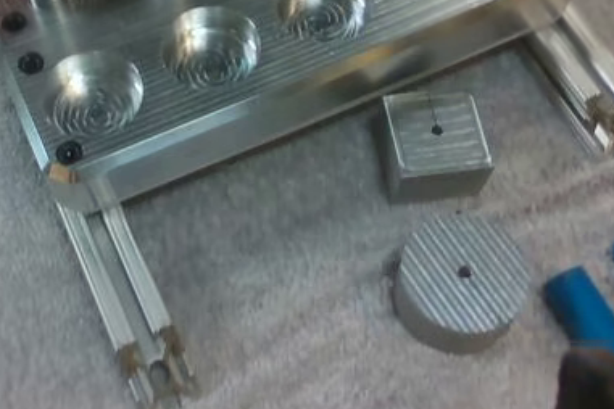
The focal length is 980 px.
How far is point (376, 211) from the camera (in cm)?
42.4
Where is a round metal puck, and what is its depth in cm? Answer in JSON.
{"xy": [461, 276], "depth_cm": 38.0}
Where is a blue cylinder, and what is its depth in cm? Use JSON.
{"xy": [587, 319], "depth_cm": 38.4}
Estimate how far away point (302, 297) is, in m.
0.407
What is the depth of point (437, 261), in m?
0.384
